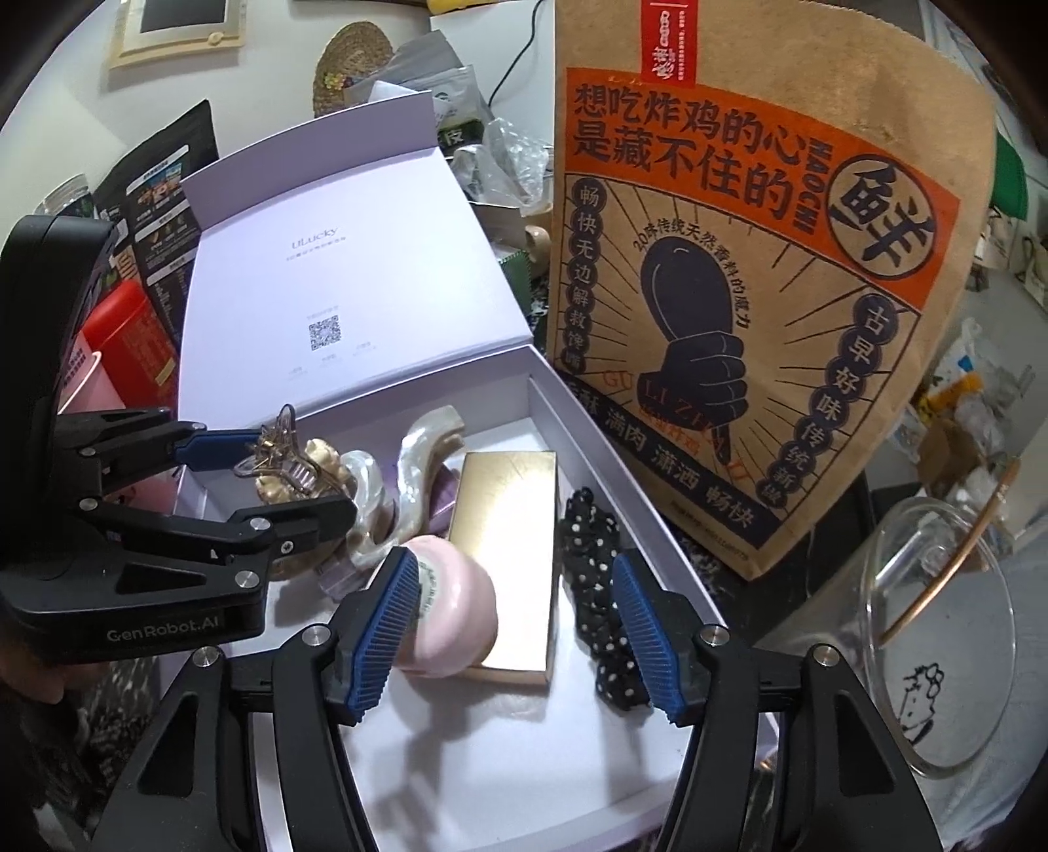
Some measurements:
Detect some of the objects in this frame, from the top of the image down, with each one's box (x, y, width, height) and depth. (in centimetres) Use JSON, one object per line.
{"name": "white gift box", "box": [179, 93, 542, 759], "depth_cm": 21.9}
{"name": "gold box", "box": [448, 451, 109, 233], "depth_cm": 16.5}
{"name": "black polka dot scrunchie", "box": [559, 488, 90, 222], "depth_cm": 16.9}
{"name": "pink round container", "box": [396, 535, 101, 143], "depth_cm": 11.4}

